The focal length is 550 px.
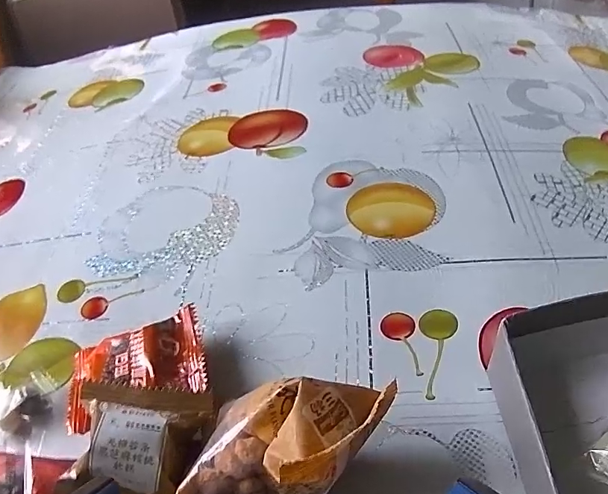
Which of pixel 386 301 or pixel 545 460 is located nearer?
pixel 545 460

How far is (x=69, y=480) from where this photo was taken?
193mm

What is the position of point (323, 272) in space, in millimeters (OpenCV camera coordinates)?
(10, 14, 298)

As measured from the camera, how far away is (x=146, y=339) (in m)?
0.252

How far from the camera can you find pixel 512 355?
0.198m

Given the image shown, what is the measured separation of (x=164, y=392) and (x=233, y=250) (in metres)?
0.114

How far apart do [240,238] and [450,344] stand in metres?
0.140

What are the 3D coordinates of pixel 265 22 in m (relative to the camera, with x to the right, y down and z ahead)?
(-0.042, -0.258, 0.597)

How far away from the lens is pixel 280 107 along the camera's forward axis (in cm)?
43.9

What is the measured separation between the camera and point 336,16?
1.912 ft

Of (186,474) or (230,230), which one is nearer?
(186,474)

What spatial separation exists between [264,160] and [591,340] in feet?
0.810

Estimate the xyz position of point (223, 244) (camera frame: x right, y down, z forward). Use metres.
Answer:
(-0.047, -0.002, 0.326)

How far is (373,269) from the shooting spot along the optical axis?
29.6 cm

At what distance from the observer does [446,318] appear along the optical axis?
0.265 metres

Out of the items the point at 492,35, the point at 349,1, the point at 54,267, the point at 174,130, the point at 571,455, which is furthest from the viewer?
the point at 349,1

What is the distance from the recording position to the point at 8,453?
0.731ft

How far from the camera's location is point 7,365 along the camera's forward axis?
28.0 centimetres

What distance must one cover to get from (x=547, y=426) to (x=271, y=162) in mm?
251

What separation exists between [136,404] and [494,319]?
173 mm

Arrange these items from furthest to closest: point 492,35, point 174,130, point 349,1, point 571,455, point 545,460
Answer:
point 349,1 > point 492,35 > point 174,130 > point 571,455 > point 545,460

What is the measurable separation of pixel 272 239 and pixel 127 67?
355 millimetres

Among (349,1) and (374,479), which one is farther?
(349,1)
